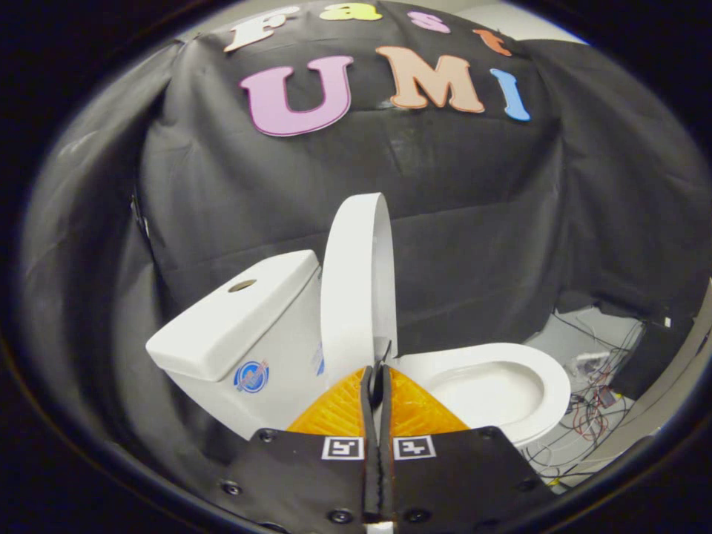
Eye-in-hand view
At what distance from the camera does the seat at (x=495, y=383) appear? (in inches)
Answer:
The camera is 16.3 inches from the seat at (x=495, y=383).
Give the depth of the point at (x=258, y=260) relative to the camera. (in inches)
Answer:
The depth is 24.0 inches.
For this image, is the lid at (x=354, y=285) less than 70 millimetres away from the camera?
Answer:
No
